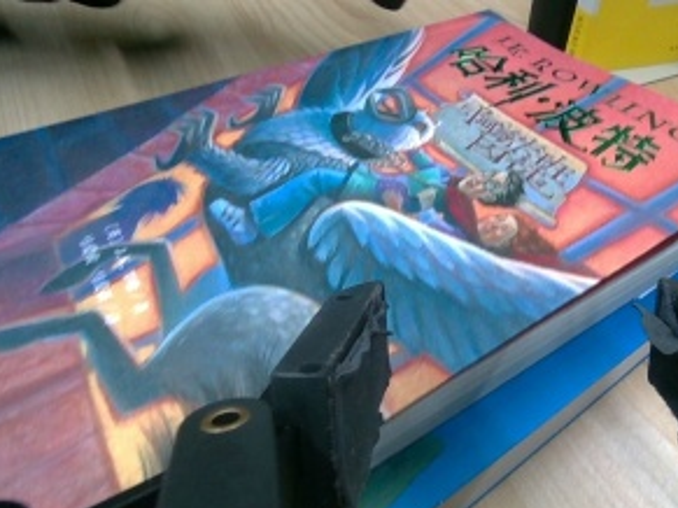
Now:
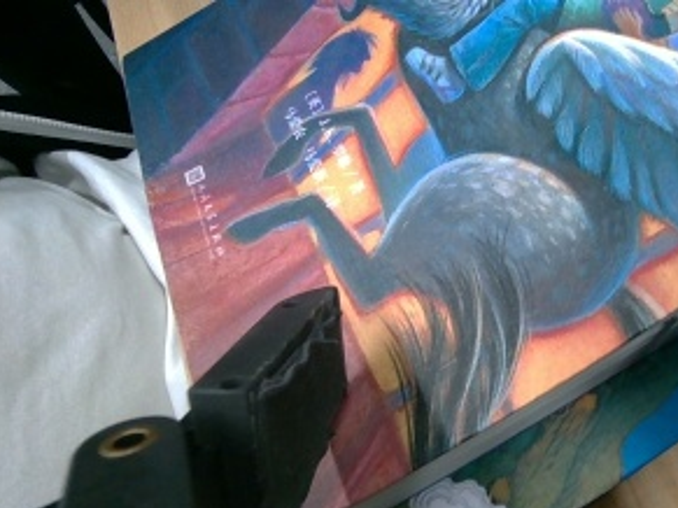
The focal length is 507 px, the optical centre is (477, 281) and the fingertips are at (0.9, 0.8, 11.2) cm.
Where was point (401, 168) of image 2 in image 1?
[187, 294]
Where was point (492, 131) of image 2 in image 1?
[275, 269]
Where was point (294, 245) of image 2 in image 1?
[58, 356]
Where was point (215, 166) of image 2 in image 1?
out of view
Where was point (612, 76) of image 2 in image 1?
[376, 236]
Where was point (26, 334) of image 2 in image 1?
out of view
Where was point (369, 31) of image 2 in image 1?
[180, 181]
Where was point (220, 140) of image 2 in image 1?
out of view
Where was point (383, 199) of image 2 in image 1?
[164, 318]
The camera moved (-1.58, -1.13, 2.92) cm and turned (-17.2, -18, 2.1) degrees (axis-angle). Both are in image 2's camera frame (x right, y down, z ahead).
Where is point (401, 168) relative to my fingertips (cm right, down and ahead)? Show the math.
Match in image 1: (187, 294)
Lens distortion: small
With the camera's turn undone = (187, 294) rotated by (17.2, 18, -2.1) degrees = (364, 152)
Disparity in x = 364 − 401 = -37 px
Pixels from centre = 364 − 477 = -113 px
Depth = (focal length × move right − pixels from centre × move ahead) / disparity = (507 × (-1.58) − (-113) × 2.92) / (-37) = (-801.06 − (-329.96)) / (-37) = -471.1 / (-37) = 12.7 cm
Right of the camera = (x − centre x) × depth / focal length = (401 − 477) × 12.7 / 507 = -1.9 cm
Down from the camera = (y − centre y) × depth / focal length = (168 − 281) × 12.7 / 507 = -2.8 cm
Offset = (right, down, depth) − fingertips = (-1.9, -2.8, 12.7) − (0.9, 0.8, 11.2) = (-2.8, -3.6, 1.5) cm
Would the fingertips close on that exact spot? no
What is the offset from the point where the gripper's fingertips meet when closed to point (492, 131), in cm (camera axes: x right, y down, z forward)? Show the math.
Match in image 1: (275, 269)
Lens distortion: small
With the camera's turn undone = (275, 269) rotated by (17.2, 18, -2.1) degrees = (436, 121)
Disparity in x = 436 − 492 = -56 px
Pixels from centre = 436 − 477 = -41 px
Depth = (focal length × move right − pixels from centre × move ahead) / disparity = (507 × (-1.58) − (-41) × 2.92) / (-56) = (-801.06 − (-119.72)) / (-56) = -681.34 / (-56) = 12.2 cm
Right of the camera = (x − centre x) × depth / focal length = (492 − 477) × 12.2 / 507 = 0.4 cm
Down from the camera = (y − centre y) × depth / focal length = (131 − 281) × 12.2 / 507 = -3.6 cm
Offset = (right, down, depth) − fingertips = (0.4, -3.6, 12.2) − (0.9, 0.8, 11.2) = (-0.5, -4.4, 1.0) cm
Would the fingertips close on that exact spot? no
